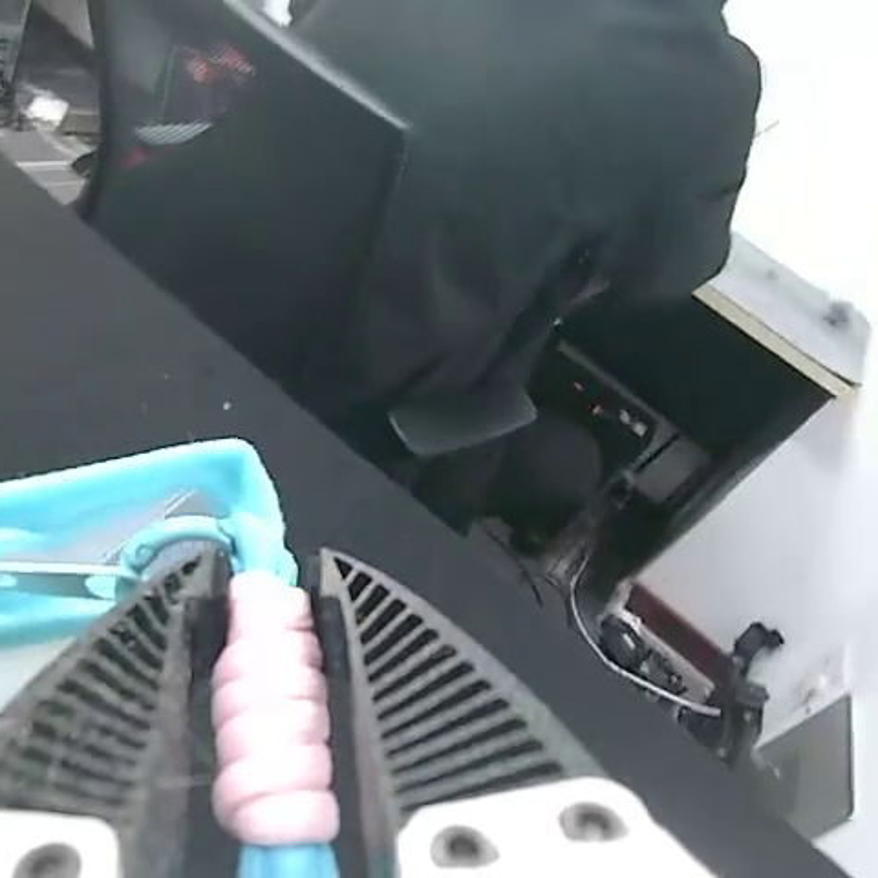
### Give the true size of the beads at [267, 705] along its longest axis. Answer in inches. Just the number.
1.5

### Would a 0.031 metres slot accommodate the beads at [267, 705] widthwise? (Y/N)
Y

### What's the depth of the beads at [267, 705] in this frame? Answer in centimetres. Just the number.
11.3

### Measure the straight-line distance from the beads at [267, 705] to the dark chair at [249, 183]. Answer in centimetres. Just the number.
60.8

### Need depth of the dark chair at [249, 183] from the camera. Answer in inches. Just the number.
26.4

